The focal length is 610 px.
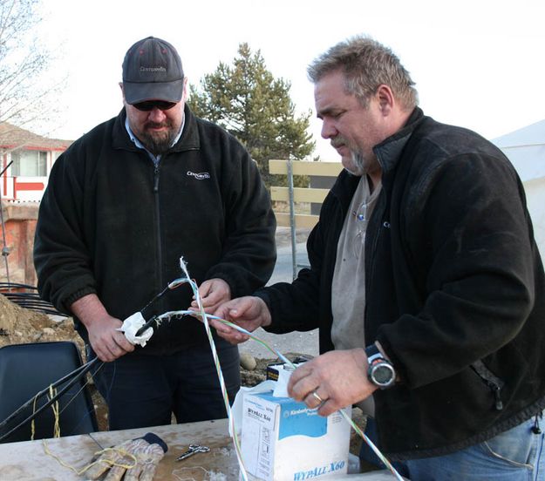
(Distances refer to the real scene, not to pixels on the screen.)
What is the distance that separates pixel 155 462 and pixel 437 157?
1.35m

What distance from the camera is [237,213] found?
303cm

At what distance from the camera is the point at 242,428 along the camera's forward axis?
79.0 inches

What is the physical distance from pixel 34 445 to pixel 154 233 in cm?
105

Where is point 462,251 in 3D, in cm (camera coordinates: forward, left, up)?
(163, -51, -3)

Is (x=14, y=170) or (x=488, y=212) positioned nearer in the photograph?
(x=488, y=212)

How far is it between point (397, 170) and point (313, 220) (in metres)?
8.21

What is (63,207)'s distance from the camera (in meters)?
2.88

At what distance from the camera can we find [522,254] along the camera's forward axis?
1.60 meters

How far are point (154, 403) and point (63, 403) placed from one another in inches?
21.0

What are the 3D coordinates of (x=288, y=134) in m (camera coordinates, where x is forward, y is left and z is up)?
(29.98, -0.77, 5.20)

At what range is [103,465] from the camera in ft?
6.59

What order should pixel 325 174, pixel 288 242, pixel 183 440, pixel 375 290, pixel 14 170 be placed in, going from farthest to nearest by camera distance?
pixel 14 170 > pixel 288 242 > pixel 325 174 > pixel 183 440 > pixel 375 290

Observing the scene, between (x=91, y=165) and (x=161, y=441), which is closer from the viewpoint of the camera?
(x=161, y=441)

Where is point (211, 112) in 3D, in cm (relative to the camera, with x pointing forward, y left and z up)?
(2988, 298, 624)

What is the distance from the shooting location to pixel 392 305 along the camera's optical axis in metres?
1.90

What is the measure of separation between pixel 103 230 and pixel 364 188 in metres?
1.27

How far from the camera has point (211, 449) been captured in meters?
2.24

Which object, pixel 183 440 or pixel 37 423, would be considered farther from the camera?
pixel 37 423

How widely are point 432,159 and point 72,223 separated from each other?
5.96ft

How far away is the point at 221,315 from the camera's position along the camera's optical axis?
246 cm

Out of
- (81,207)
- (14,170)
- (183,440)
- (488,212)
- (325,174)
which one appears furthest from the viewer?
(14,170)

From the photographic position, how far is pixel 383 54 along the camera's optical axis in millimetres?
1998
